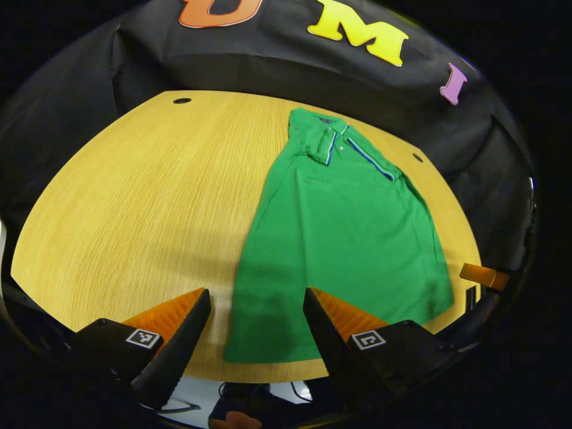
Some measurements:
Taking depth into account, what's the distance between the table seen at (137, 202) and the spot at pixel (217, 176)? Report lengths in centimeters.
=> 11 centimeters
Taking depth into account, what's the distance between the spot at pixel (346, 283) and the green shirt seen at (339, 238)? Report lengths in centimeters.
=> 6 centimeters
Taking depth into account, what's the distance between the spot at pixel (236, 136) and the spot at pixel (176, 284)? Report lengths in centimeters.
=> 29 centimeters
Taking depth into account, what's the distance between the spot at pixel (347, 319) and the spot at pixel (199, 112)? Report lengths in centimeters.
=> 49 centimeters
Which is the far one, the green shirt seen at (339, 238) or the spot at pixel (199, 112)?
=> the spot at pixel (199, 112)
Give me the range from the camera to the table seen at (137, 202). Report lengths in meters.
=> 0.18 meters
